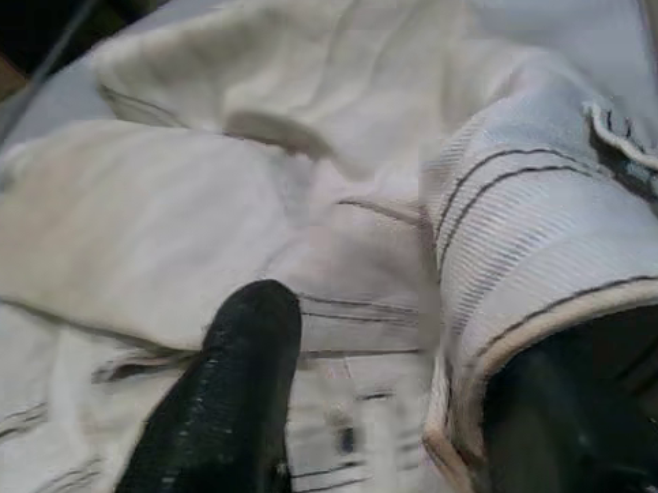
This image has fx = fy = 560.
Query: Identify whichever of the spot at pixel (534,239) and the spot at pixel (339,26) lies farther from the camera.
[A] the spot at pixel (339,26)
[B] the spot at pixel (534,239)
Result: [A]
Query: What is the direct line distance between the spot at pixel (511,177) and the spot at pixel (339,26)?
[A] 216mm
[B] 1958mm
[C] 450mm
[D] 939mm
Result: [A]
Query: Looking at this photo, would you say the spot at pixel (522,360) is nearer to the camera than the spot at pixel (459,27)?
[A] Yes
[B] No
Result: [A]
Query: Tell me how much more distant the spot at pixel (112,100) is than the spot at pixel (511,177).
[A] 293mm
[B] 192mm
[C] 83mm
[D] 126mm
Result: [A]
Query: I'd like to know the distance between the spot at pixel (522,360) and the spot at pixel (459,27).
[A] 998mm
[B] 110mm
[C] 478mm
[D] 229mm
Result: [D]
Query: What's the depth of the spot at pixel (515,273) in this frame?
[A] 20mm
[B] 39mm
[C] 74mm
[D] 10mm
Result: [C]
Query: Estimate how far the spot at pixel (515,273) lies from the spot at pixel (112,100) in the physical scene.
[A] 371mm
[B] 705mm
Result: [A]
